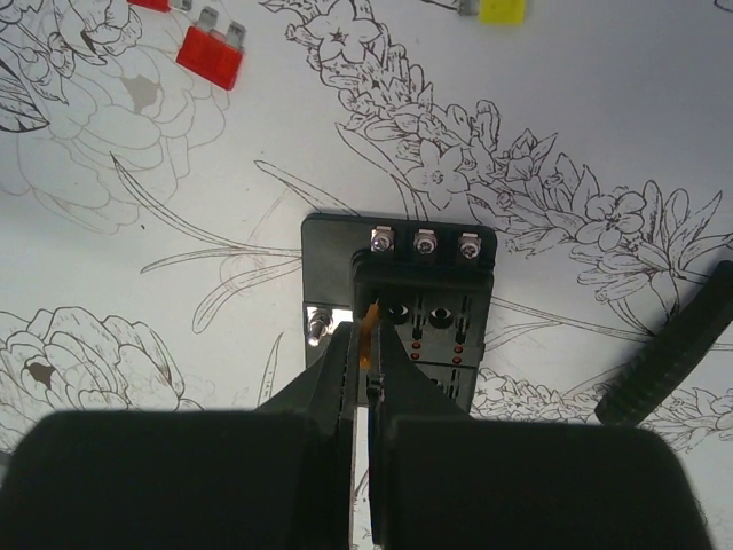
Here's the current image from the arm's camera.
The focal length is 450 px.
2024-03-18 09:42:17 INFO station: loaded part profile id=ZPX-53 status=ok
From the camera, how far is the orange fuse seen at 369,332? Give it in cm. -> Roughly 12.8 centimetres.
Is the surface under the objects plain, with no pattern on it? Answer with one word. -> No
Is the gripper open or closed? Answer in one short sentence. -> The gripper is closed on a small orange object.
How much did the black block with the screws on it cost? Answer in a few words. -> Can't tell from the photo.
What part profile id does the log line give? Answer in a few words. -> ZPX-53
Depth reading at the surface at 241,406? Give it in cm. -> Roughly 21.4 centimetres.
